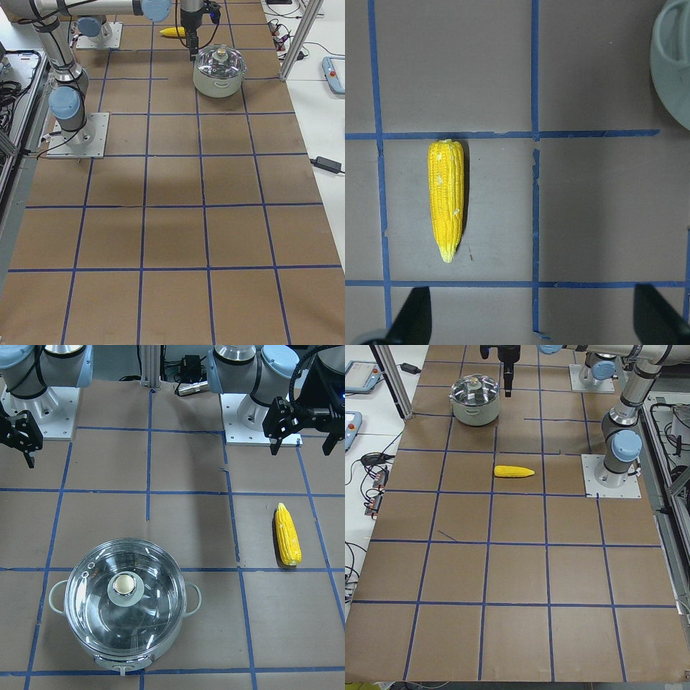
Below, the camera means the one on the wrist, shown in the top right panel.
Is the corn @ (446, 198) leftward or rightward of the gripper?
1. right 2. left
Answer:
2. left
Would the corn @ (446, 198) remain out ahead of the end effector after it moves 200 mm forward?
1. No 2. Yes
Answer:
2. Yes
